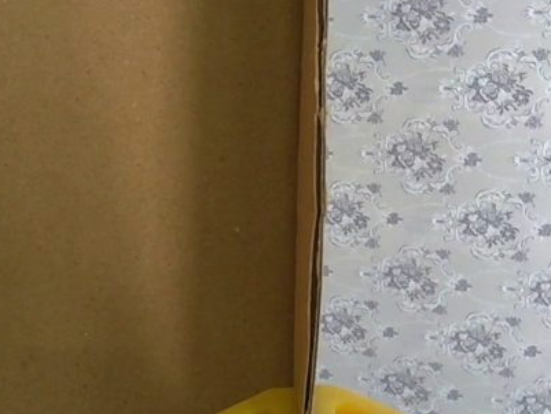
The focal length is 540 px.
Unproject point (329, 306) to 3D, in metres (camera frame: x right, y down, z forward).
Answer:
(0.054, 0.099, 0.532)

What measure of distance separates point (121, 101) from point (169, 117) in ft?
0.040

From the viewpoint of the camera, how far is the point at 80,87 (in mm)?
128

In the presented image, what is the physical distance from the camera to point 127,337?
12.8 centimetres

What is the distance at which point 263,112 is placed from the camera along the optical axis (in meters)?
0.121

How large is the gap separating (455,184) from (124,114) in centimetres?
38.5

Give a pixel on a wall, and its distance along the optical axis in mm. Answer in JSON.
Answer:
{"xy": [514, 156], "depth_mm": 439}

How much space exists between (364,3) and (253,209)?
14.79 inches

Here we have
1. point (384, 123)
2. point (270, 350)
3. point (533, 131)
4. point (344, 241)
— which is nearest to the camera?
point (270, 350)

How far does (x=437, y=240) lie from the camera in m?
0.479

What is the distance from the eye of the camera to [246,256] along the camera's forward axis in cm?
12.2

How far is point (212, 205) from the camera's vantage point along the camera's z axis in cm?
12.4

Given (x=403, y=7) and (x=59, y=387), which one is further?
(x=403, y=7)

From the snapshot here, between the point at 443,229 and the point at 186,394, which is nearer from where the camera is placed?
the point at 186,394

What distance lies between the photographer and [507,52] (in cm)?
42.0

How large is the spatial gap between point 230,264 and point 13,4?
0.263 feet

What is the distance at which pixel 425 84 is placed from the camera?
44.7 centimetres

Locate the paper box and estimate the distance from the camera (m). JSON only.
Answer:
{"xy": [74, 156], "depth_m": 0.129}

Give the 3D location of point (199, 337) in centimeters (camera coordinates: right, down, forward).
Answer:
(-1.7, 3.0, 12.4)
